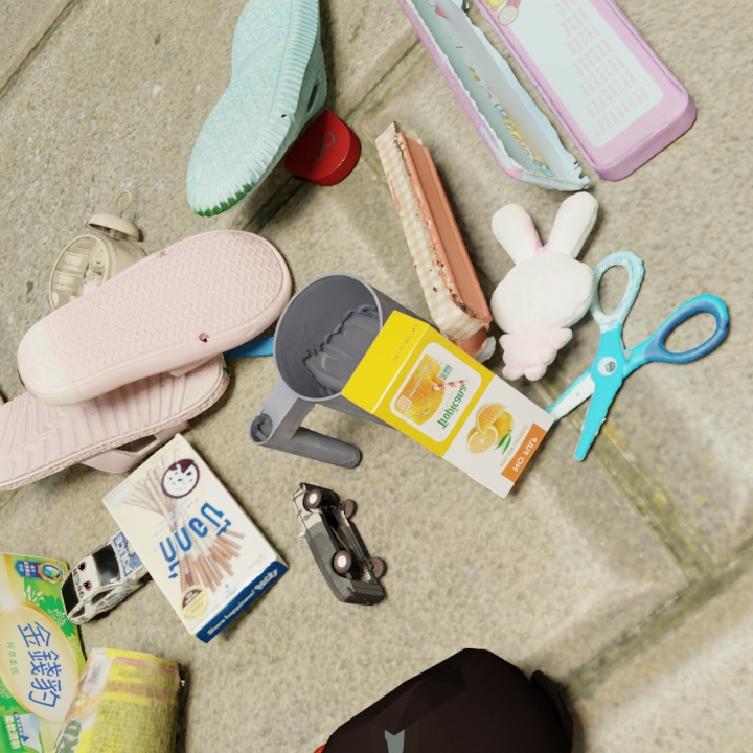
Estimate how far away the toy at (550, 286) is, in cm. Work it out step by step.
Edge pixels: (517, 204), (513, 380)
Real size ≈ 11.2 cm
Apparent size = √((517 - 513)² + (380 - 204)²) = 176 px
Focal length ≈ 960 px
Depth = focal length × real size / apparent size = 960 × 11.2 / 176 = 61.1 cm
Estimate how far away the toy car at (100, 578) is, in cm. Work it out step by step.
Edge pixels: (65, 609), (139, 557)
Real size ≈ 7.3 cm
Apparent size = √((139 - 65)² + (609 - 557)²) = 90 px
Depth = focal length × real size / apparent size = 960 × 7.3 / 90 = 77.9 cm
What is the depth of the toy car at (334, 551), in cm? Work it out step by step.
Edge pixels: (308, 483), (370, 605)
Real size ≈ 9.2 cm
Apparent size = √((370 - 308)² + (605 - 483)²) = 137 px
Depth = focal length × real size / apparent size = 960 × 9.2 / 137 = 64.5 cm
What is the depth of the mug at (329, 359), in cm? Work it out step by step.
Edge pixels: (356, 276), (307, 458)
Real size ≈ 12.5 cm
Apparent size = √((356 - 307)² + (458 - 276)²) = 188 px
Depth = focal length × real size / apparent size = 960 × 12.5 / 188 = 63.8 cm
